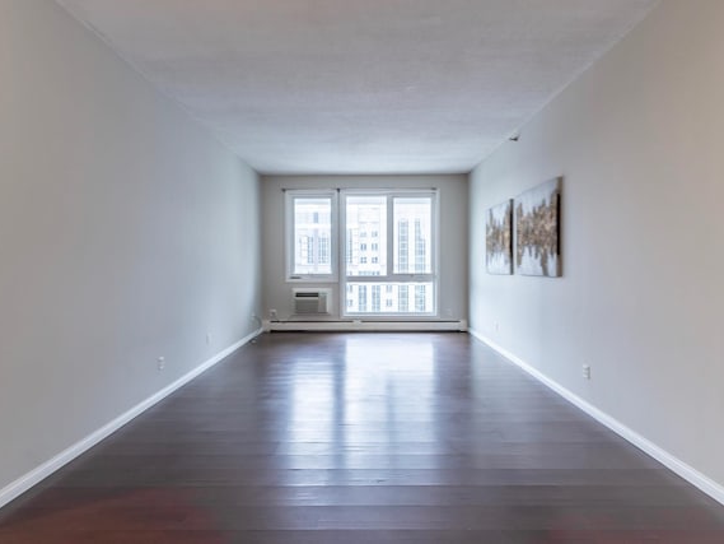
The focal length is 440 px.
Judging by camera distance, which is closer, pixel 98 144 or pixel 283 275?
pixel 98 144

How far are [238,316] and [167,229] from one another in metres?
2.52

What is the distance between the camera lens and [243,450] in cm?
279

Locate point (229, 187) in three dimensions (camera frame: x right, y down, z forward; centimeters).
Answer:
(-173, -110, 580)

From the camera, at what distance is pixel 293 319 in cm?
766

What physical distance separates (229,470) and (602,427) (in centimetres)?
253

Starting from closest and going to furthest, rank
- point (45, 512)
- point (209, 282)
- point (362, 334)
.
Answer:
1. point (45, 512)
2. point (209, 282)
3. point (362, 334)

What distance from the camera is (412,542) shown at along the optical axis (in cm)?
189

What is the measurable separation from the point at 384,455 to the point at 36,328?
208 centimetres

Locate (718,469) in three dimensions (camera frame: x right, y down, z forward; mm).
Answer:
(1754, 972, 2198)

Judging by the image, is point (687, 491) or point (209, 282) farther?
point (209, 282)

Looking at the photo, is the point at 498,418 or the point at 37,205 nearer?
the point at 37,205

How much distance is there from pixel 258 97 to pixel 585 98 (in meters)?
2.71

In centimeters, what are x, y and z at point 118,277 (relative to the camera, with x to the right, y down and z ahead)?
(-173, 4, 315)

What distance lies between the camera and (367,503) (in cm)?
218

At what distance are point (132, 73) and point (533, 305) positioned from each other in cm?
414

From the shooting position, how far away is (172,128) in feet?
13.2

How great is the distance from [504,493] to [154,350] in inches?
113

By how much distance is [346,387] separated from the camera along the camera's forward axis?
414 centimetres

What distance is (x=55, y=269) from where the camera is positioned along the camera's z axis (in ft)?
8.22

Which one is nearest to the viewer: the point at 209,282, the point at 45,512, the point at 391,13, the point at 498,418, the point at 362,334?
the point at 45,512

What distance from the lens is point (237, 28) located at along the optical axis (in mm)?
2807

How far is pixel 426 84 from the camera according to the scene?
12.1 ft
